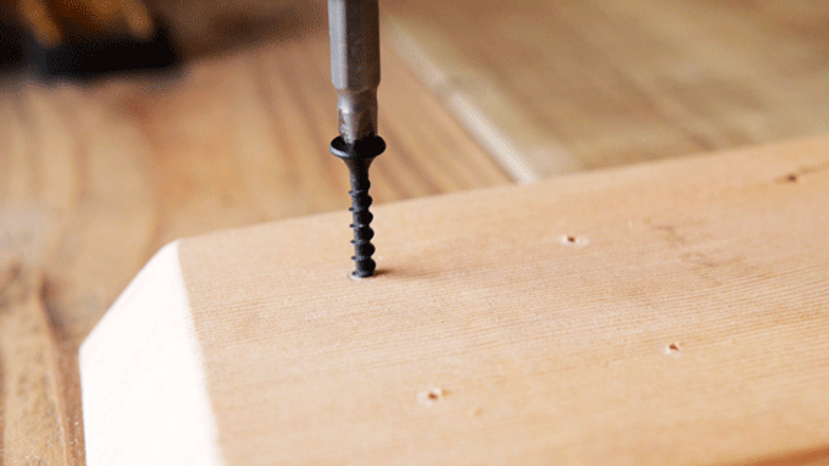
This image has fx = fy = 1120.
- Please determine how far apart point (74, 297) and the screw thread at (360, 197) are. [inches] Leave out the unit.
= 2.6
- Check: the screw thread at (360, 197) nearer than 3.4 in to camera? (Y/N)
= N
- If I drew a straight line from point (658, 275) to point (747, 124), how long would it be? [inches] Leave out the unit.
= 3.3
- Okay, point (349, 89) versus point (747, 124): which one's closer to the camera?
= point (349, 89)
